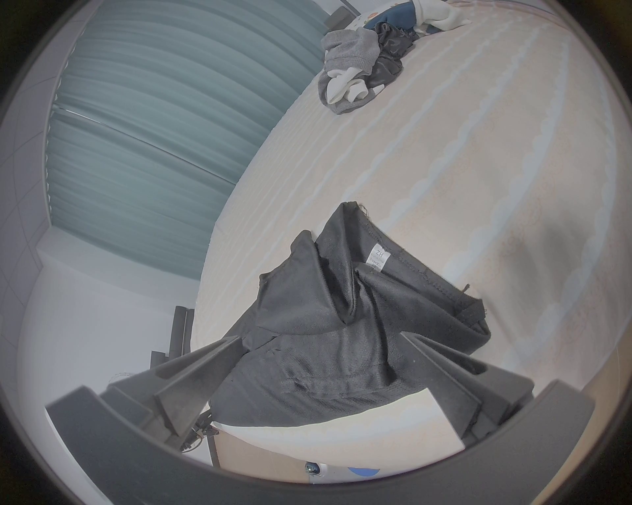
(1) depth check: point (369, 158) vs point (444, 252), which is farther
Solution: point (369, 158)
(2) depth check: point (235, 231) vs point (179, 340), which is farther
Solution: point (179, 340)
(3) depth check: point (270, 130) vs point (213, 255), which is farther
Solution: point (270, 130)
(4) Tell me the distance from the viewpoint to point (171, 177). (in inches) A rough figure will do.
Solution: 48
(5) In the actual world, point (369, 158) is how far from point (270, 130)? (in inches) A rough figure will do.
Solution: 56
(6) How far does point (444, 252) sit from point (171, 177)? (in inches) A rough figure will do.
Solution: 77
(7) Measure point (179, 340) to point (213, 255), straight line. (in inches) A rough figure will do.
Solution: 63
